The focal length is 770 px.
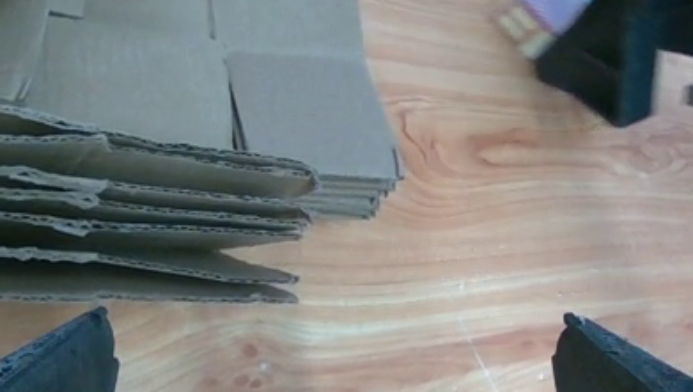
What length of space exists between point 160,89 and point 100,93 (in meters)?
0.019

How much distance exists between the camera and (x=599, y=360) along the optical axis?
124 millimetres

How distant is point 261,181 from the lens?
0.192 metres

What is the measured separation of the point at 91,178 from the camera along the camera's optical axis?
6.61 inches

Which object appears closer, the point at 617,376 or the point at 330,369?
the point at 617,376

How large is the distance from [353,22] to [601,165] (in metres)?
0.193

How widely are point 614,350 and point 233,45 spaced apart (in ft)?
0.615

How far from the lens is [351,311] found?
292mm

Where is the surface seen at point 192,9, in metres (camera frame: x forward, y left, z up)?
(0.268, 0.053, 0.064)

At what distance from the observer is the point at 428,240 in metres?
0.328

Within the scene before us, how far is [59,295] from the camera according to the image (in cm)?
17.2

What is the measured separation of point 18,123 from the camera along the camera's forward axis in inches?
6.06

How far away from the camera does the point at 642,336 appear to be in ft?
1.287

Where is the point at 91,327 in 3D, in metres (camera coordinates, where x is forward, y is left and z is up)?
(0.134, 0.045, -0.023)

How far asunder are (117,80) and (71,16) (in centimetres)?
2.6

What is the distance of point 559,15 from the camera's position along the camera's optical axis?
0.432m

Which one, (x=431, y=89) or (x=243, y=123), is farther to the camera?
(x=431, y=89)

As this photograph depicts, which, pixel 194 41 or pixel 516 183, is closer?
pixel 194 41

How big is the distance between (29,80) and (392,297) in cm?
16.3

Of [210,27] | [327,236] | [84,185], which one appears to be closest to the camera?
[84,185]

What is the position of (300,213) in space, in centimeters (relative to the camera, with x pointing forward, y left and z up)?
(20.3, 1.2, -0.5)

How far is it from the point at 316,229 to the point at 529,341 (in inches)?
4.60

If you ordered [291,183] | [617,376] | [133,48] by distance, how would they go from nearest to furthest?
[617,376], [291,183], [133,48]
